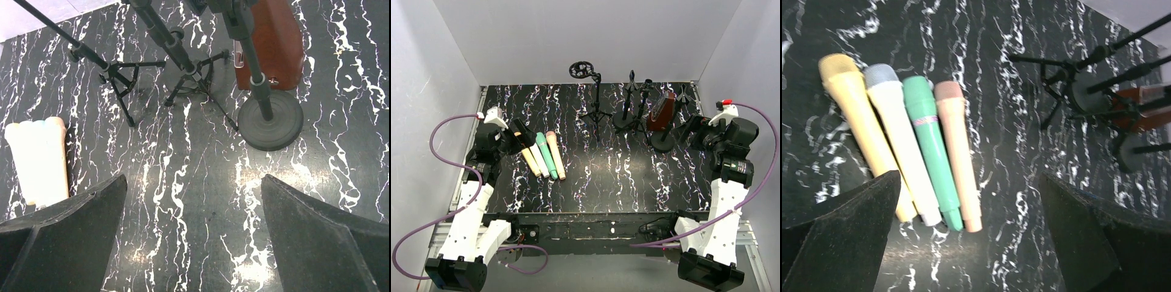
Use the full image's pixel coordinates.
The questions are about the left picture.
Prompt: hey which is nearer the gripper tips, the tripod legs located at <123, 104> or the round-base stand located at <270, 122>? Reply in plain English.
Response: Measured against the tripod legs located at <123, 104> and the round-base stand located at <270, 122>, the gripper tips sit closer to the round-base stand.

